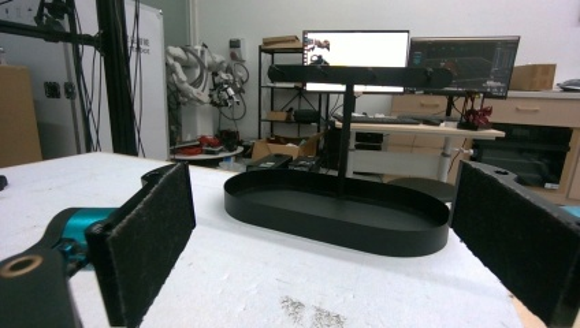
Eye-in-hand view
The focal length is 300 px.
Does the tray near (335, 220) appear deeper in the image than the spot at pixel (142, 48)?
no

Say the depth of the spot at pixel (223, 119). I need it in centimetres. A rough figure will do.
It's 364 centimetres away.

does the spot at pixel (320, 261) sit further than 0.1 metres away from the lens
yes

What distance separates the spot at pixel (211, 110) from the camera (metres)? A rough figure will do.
That's 3.26 metres.

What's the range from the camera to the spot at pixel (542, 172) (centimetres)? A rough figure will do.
Close to 218 centimetres.

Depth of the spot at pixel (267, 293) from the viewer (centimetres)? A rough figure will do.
Somewhere near 24 centimetres.

